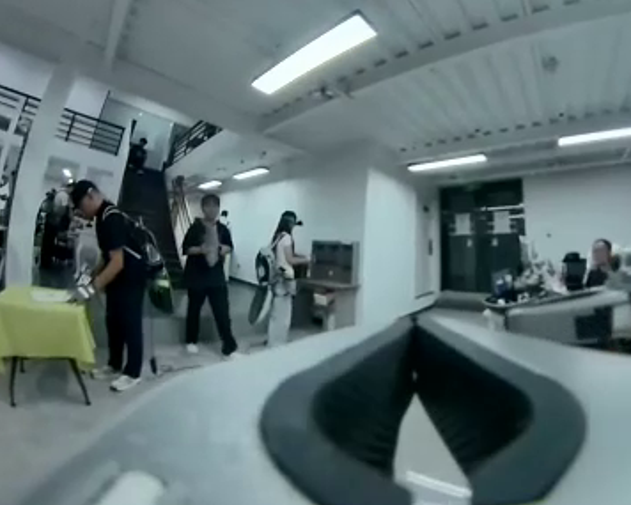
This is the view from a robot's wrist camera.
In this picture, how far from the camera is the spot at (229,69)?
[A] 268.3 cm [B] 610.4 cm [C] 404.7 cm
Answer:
A
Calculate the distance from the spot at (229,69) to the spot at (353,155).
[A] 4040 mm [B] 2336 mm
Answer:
B
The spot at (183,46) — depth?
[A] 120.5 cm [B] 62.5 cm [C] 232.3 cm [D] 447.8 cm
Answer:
C
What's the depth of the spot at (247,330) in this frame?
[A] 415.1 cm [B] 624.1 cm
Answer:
A
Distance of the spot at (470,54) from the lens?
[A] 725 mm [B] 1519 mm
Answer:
B
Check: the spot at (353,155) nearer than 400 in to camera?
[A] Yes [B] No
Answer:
A
